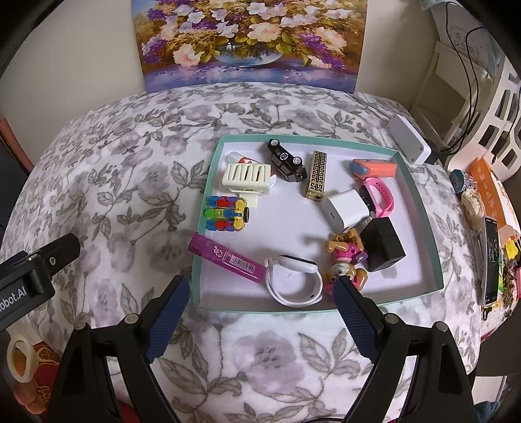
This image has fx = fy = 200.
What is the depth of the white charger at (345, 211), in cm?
22.1
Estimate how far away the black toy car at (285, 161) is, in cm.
25.2
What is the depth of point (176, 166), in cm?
27.9
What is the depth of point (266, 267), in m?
0.20
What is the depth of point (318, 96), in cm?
38.0
